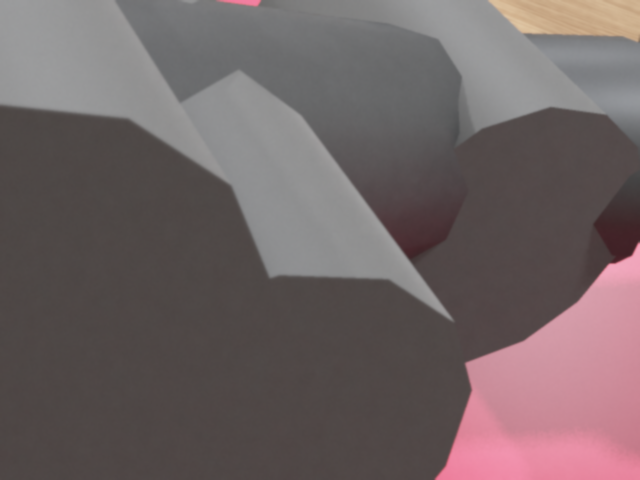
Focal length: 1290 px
**Question:** I want to know how far the point at (501, 305) is from the camera. Report lengths in inches. A rough figure will do.
**Answer:** 17

**Question:** Pick the nearer of the point at (46, 90) and the point at (58, 452).
**Answer:** point at (46, 90)

**Question:** How far off is the point at (629, 242) from whoever took this picture, in inches? A rough figure will do.
**Answer:** 17

**Question:** Depth to the point at (369, 219), please. Report lengths in inches. A rough figure will do.
**Answer:** 10

**Question:** What is the distance between the camera and the point at (508, 353), in inches? A rough figure will do.
**Answer:** 21

**Question:** What's the depth of the point at (237, 309) in this frame, in inches? A rough figure will do.
**Answer:** 9

**Question:** The point at (58, 452) is how far from the point at (369, 219), in inches? A rough figure will do.
**Answer:** 3

